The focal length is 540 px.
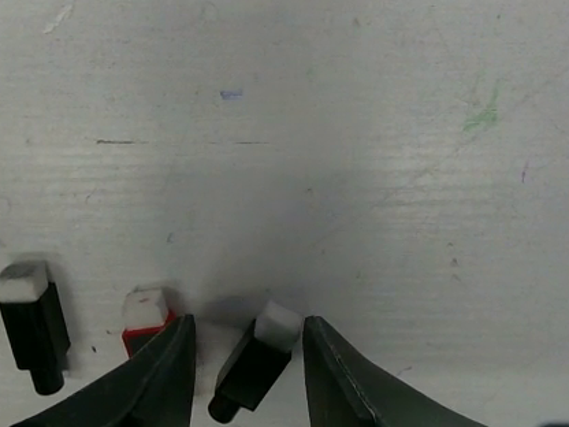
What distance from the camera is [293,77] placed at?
0.132 m

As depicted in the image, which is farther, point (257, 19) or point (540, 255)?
point (540, 255)

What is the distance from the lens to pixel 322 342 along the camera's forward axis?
120 millimetres

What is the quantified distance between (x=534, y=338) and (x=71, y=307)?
0.443 ft

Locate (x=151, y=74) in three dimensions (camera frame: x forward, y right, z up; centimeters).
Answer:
(13.1, -3.3, 3.4)

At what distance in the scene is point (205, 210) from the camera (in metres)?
0.144

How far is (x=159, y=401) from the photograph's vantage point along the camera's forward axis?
0.300 ft

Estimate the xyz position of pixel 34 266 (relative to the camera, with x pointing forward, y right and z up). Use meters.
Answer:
(0.147, -0.070, -0.015)

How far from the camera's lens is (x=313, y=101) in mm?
134

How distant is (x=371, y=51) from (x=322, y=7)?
0.015m

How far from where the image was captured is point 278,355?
147 millimetres

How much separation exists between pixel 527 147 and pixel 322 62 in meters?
0.055

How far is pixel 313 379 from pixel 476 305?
0.056 meters

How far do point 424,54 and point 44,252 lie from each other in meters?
0.113

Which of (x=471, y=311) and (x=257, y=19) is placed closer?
(x=257, y=19)

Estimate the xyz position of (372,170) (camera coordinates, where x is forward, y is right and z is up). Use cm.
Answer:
(13.9, 2.2, 1.1)

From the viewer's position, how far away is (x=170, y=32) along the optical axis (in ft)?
0.420

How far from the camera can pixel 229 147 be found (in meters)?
0.138

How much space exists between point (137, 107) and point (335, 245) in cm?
6.3

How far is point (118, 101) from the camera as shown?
0.134 m

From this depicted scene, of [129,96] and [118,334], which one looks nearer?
[129,96]
